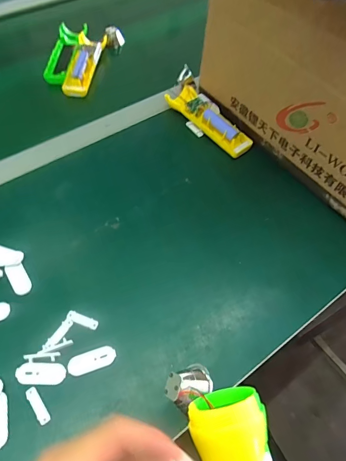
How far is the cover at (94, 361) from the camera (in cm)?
36.0
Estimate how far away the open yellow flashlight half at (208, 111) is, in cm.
54.5
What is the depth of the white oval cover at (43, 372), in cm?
34.7
